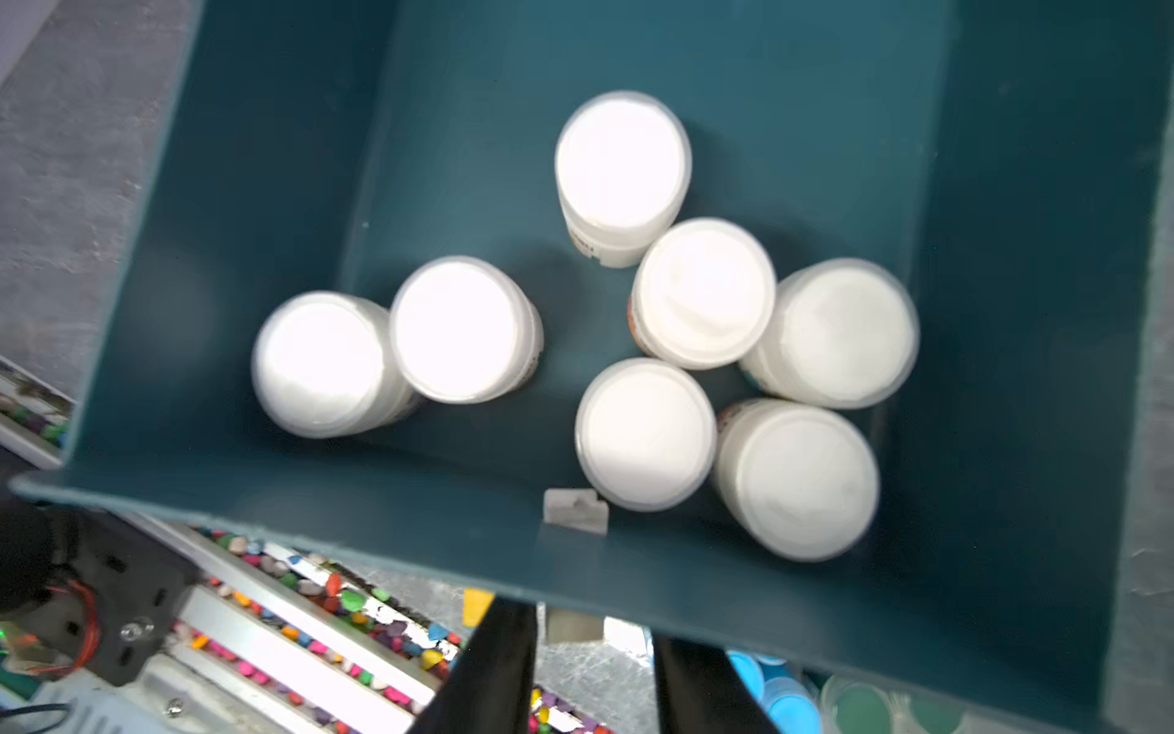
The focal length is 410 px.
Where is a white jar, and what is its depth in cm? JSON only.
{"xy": [621, 154], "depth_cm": 10.0}
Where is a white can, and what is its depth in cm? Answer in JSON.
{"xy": [466, 325], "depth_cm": 9.9}
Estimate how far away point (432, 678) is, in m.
0.255
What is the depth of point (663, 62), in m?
0.135
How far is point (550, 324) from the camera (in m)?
0.131
